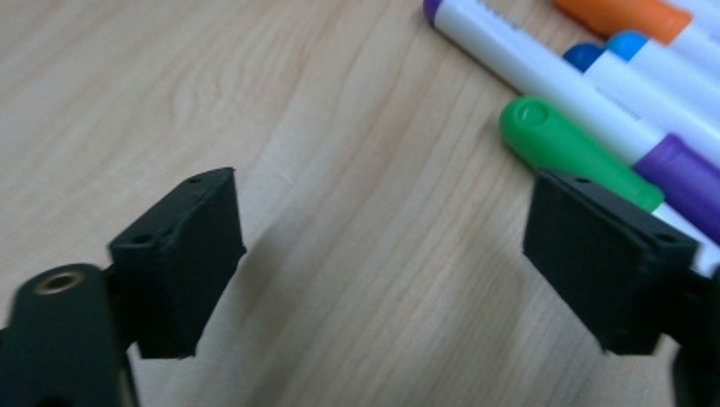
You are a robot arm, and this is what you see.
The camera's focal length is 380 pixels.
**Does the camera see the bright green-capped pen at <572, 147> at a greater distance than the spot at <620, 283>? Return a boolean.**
true

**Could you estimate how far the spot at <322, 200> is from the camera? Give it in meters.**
Depth: 0.109 m.

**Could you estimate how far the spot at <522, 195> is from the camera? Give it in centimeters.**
The depth is 11.1 cm.

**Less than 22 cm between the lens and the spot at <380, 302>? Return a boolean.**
true

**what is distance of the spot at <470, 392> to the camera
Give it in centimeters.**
9.1 cm.

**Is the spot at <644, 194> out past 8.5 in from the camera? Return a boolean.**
false

